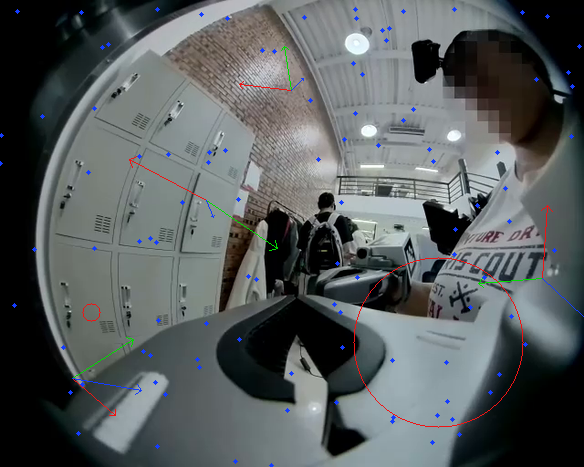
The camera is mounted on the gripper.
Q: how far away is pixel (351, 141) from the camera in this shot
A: Relative to the camera, pixel (351, 141) sits at a depth of 4.92m.
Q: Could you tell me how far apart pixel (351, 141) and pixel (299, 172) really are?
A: Straight-line distance, pixel (351, 141) to pixel (299, 172): 4.35m.
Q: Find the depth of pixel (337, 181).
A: Pixel (337, 181) has a depth from the camera of 4.98m.
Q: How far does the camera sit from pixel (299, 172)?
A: Seen from the camera, pixel (299, 172) lies at a depth of 2.45m.
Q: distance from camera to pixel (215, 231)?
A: The range from the camera to pixel (215, 231) is 0.76m.
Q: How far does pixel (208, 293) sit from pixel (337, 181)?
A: A string stretched from pixel (337, 181) to pixel (208, 293) would measure 5.33m.
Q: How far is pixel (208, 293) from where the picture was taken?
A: The distance between the camera and pixel (208, 293) comes out to 0.74m.
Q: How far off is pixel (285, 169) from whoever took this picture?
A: The depth at pixel (285, 169) is 2.04m.
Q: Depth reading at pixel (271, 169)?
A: Looking through the camera, pixel (271, 169) is about 1.77m away.
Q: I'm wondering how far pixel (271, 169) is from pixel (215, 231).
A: From pixel (215, 231) to pixel (271, 169) it is 1.33m.
